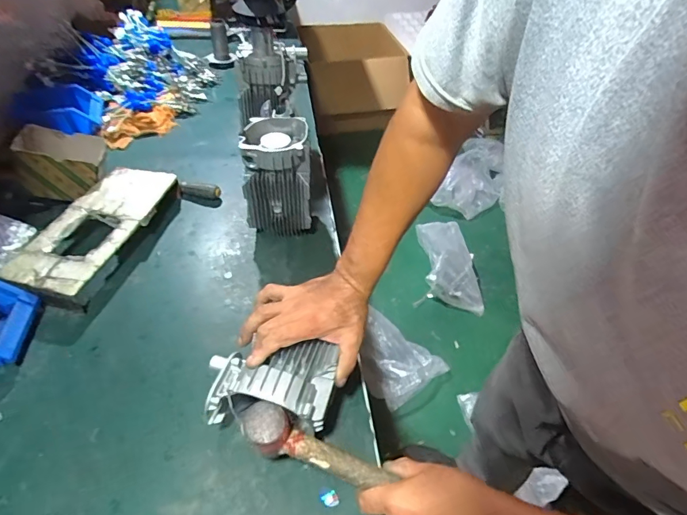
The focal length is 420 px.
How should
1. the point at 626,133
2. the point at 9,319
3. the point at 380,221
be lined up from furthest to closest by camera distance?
the point at 9,319 → the point at 380,221 → the point at 626,133

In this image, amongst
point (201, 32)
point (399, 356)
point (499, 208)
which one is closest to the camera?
point (399, 356)

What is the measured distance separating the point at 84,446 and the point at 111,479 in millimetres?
62

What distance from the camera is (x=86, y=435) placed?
554 mm

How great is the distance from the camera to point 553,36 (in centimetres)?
22.8

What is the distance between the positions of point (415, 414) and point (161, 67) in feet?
4.370

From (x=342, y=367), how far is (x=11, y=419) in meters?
0.453

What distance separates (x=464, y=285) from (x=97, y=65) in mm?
1423

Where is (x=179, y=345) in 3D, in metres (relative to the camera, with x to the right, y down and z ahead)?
(-0.254, 0.135, 0.650)

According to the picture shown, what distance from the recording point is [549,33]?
9.01 inches

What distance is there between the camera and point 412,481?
450 mm

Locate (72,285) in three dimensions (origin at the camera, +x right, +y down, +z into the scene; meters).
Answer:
(-0.428, 0.044, 0.658)

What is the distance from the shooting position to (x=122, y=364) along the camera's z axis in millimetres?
625

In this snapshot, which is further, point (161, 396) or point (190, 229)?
point (190, 229)

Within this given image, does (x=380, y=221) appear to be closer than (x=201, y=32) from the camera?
Yes

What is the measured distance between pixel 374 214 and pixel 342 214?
67.30 inches

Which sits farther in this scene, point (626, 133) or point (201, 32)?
point (201, 32)

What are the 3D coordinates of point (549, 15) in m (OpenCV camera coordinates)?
(0.110, -0.130, 0.223)

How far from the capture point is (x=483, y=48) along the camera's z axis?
0.956 ft

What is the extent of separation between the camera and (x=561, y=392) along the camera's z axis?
35.2 centimetres

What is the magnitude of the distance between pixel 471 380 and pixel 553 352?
1202 mm

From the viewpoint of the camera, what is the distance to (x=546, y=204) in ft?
0.840

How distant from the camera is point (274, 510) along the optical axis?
1.675 ft
